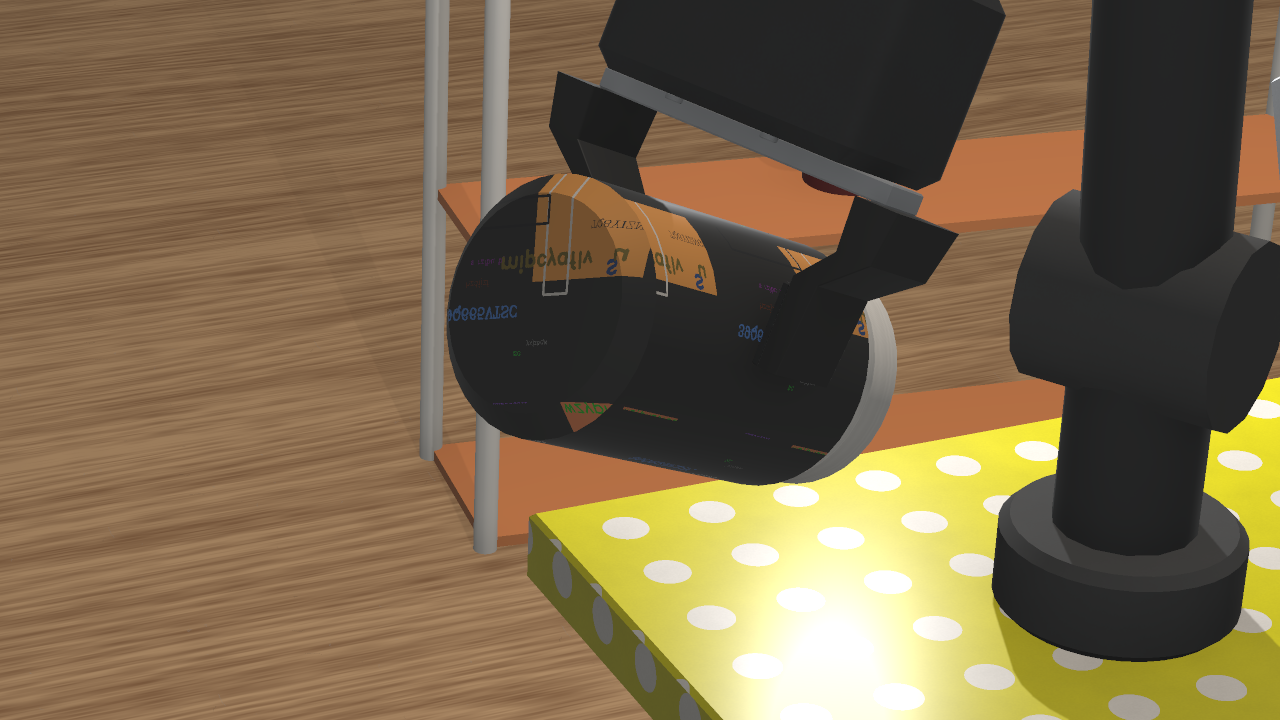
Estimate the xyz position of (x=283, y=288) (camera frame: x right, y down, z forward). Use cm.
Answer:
(-32.3, -6.5, 292.3)

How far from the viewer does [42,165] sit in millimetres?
3166

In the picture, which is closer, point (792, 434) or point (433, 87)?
point (792, 434)

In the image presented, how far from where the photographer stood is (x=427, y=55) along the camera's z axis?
97.63 inches

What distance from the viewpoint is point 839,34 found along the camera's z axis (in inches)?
31.83

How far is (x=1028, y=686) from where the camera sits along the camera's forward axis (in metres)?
1.140

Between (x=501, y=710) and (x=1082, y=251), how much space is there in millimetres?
1217

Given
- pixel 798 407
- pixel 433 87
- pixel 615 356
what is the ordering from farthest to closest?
pixel 433 87 → pixel 798 407 → pixel 615 356

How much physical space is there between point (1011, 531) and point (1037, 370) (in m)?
0.064

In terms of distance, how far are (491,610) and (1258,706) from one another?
4.323 feet

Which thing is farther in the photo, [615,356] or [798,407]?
[798,407]

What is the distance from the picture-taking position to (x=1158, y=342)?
1.108 m

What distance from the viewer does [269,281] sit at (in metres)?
2.936

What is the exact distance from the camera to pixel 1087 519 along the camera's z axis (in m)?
1.159

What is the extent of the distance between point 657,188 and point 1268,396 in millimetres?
1216

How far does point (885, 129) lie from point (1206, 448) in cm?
38.4

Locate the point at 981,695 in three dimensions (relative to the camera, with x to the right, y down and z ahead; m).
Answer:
(0.120, 0.118, 1.133)

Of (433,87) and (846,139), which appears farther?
(433,87)

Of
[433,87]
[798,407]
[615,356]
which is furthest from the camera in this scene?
[433,87]

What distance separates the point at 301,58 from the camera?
3.471m

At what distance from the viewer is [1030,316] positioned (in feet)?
3.715

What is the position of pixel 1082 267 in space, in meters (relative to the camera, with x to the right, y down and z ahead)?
(0.154, -0.032, 1.123)
